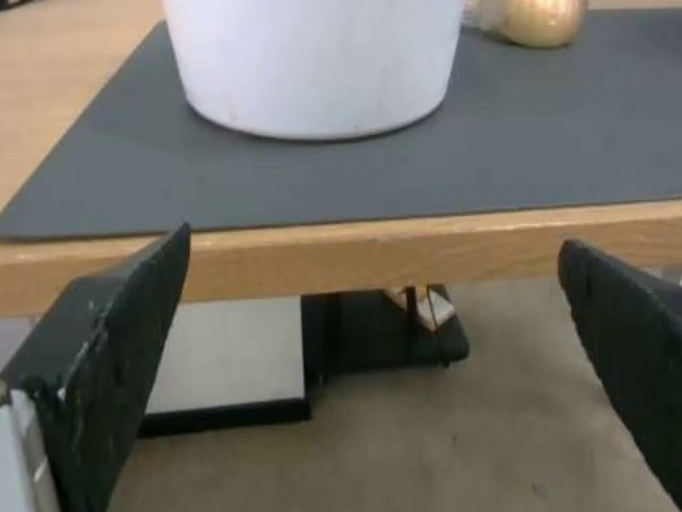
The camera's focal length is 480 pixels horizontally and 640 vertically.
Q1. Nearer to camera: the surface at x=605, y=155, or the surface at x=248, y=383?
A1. surface at x=605, y=155

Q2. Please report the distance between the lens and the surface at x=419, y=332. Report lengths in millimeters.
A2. 1312

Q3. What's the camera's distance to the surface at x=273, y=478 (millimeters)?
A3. 1071

